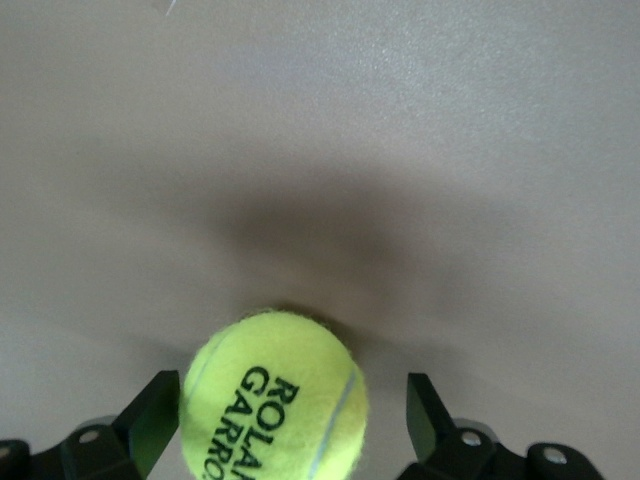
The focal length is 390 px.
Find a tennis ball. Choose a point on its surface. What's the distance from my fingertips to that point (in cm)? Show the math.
Where the fingertips would meet: at (297, 382), depth ≈ 16.4 cm
Tennis ball: at (274, 405), depth ≈ 12.2 cm
Forward = object depth − fingertip depth = 12.2 − 16.4 = -4.2 cm
Right of the fingertips ≈ -0.4 cm
Down from the fingertips ≈ -0.8 cm
Total distance = √(forward² + right² + down²) = √((-4.2)² + (-0.4)² + (-0.8)²) = 4.3 cm
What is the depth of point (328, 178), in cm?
15.0
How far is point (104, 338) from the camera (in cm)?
18.1
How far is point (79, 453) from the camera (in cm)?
9.9
